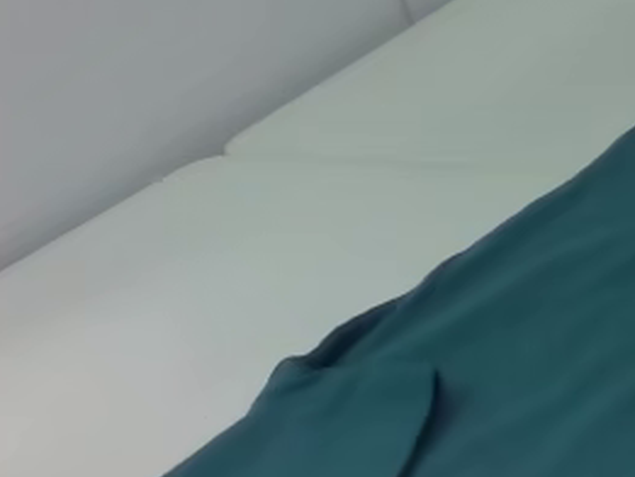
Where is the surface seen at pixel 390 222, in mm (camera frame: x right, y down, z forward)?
(37, -8, 759)

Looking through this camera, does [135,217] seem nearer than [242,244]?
No

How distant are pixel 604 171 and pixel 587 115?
0.094 m

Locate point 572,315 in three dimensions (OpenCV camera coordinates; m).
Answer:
(0.101, 0.031, 0.583)

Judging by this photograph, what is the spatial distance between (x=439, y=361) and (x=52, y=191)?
44.8 centimetres

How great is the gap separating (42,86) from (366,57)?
0.787 ft

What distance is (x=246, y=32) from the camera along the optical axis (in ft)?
3.397

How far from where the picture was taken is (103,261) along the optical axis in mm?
881

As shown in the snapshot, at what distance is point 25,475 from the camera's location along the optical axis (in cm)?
65.7

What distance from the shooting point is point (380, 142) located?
880mm

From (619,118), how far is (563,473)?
32.3 centimetres

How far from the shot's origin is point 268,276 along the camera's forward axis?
75.8 centimetres

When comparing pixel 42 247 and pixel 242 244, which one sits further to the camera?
pixel 42 247

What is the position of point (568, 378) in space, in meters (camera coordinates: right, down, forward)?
(0.092, 0.052, 0.538)

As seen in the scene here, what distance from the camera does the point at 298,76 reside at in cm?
106.2

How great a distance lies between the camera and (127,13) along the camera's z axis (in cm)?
98.5

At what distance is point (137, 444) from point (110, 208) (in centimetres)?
36.8

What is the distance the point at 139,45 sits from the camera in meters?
0.993

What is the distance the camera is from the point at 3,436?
2.316 feet

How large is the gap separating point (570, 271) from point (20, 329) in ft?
1.123
